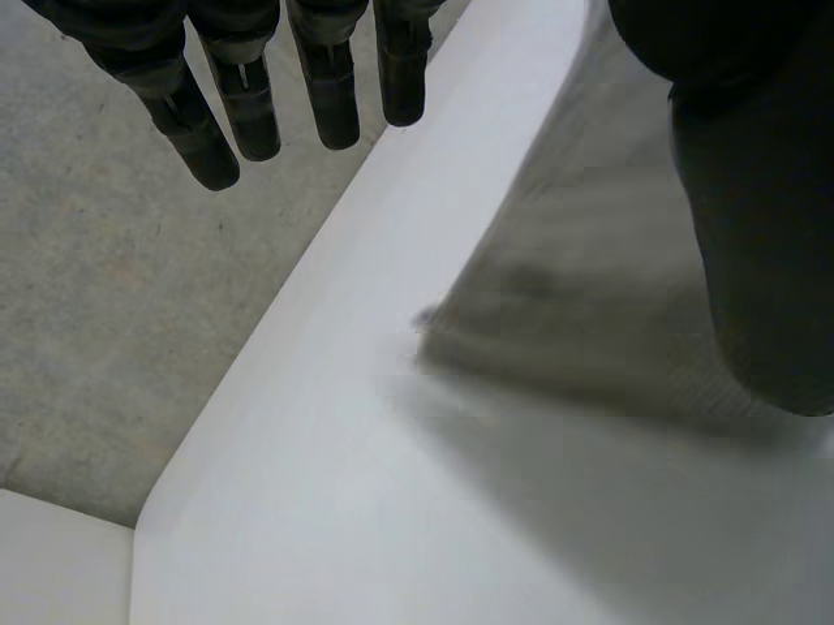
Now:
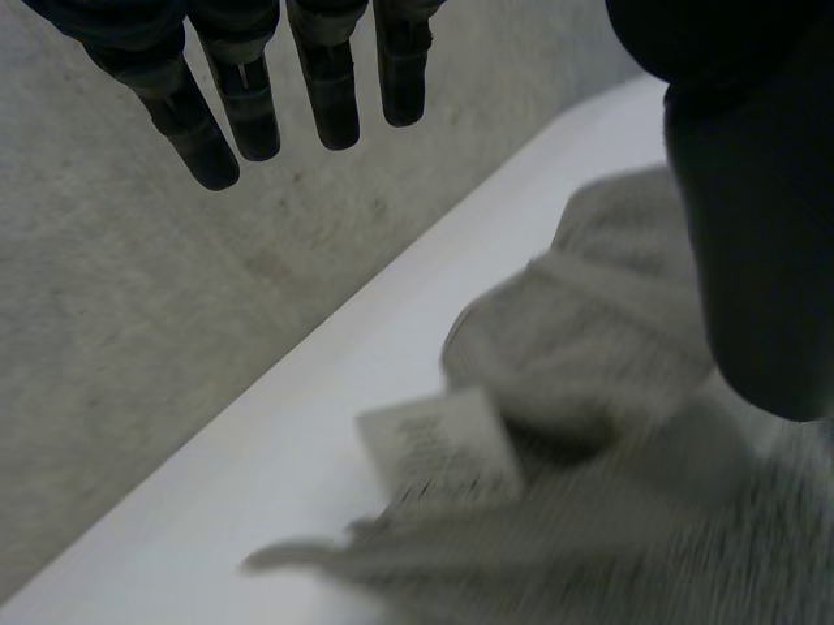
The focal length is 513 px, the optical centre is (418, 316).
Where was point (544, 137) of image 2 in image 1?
out of view
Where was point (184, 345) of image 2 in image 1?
[278, 159]
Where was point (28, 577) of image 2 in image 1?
[221, 373]
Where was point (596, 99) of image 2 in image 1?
out of view
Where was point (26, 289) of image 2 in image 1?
[129, 131]
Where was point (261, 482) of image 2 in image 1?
[393, 241]
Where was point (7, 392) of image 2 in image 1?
[149, 228]
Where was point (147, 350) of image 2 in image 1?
[249, 170]
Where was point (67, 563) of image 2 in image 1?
[248, 355]
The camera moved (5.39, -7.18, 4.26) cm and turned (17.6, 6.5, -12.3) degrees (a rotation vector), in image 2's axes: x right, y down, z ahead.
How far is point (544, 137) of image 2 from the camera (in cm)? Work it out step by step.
Match in image 1: out of view, so can't triangulate
Depth ≈ 87.0 cm
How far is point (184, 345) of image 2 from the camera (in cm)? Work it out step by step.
Match in image 1: (278, 159)
Lens distortion: small
With the camera's turn undone = (278, 159) rotated by (-17.6, -6.5, 12.3) degrees = (243, 286)
Parallax in x = 243 - 184 = 59 px
Pixels from centre = 243 - 418 = -175 px
Depth = (focal length · move right - pixels from centre · move ahead) / parallax = (513 · 5.39 - (-175) · 4.26) / 59 = (2765.07 - (-745.5)) / 59 = 3510.57 / 59 = 59.5 cm
